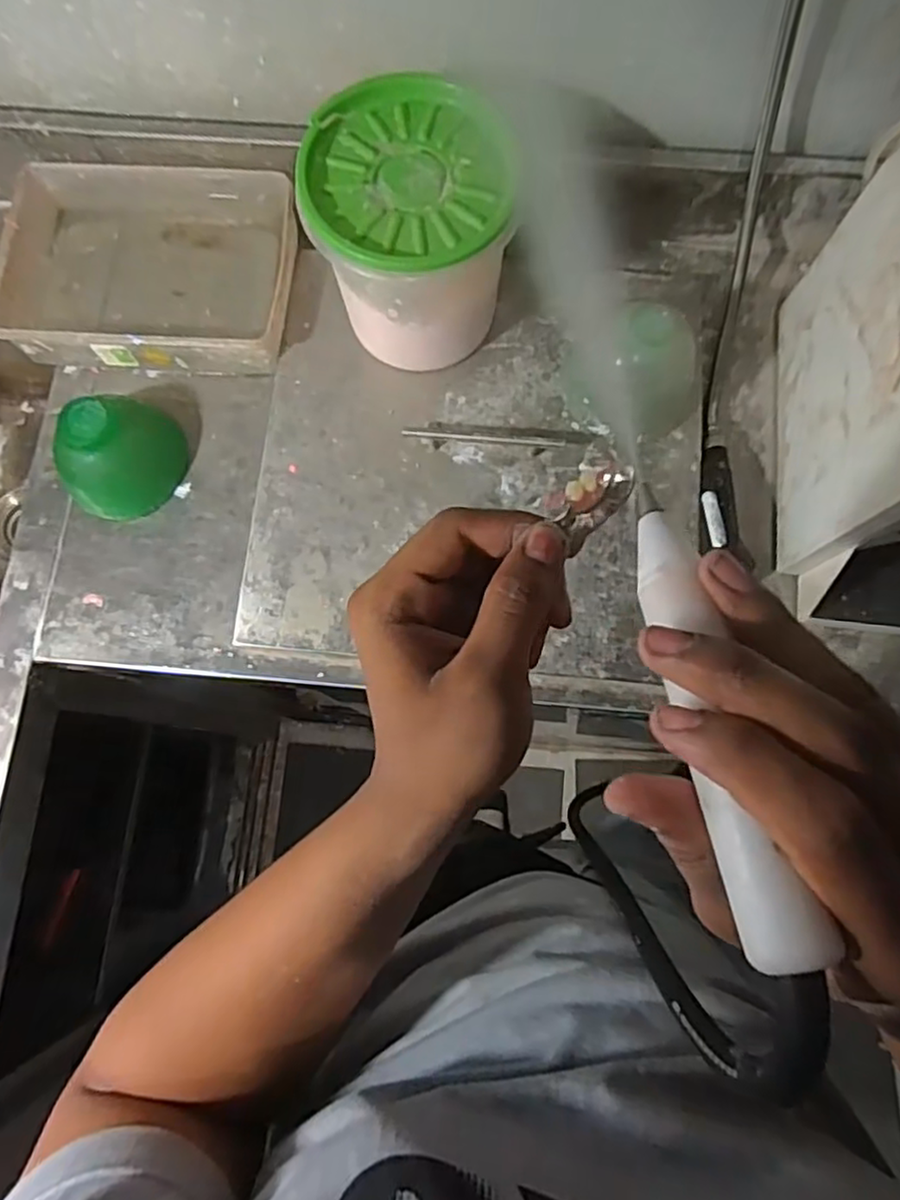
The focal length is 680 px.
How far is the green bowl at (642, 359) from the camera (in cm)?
62.6
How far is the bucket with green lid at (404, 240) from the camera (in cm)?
61.0
